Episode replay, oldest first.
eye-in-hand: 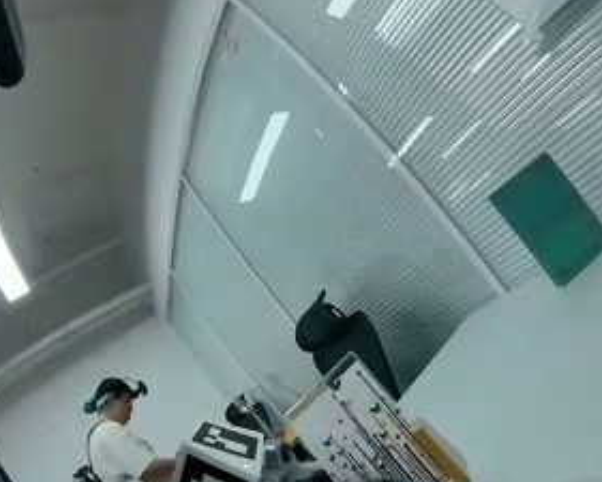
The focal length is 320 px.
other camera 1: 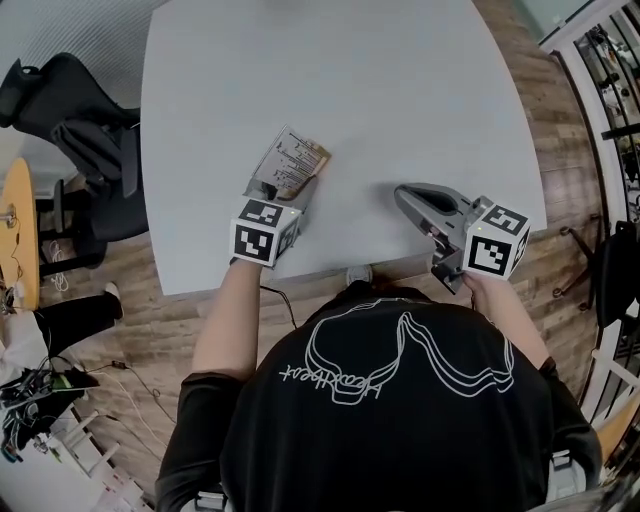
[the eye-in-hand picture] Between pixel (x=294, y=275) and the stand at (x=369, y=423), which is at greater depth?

pixel (x=294, y=275)

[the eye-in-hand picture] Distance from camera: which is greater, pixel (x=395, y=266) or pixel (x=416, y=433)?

pixel (x=395, y=266)

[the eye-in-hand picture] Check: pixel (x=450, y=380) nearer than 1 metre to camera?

yes

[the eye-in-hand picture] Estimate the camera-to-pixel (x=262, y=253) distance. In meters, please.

1.90 metres

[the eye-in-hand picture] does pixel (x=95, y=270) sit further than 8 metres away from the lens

no

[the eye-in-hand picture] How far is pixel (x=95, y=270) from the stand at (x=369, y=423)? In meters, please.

4.27 metres

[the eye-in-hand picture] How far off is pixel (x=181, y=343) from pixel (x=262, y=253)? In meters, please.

2.62 metres

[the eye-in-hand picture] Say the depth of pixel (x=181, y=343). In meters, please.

3.90 metres

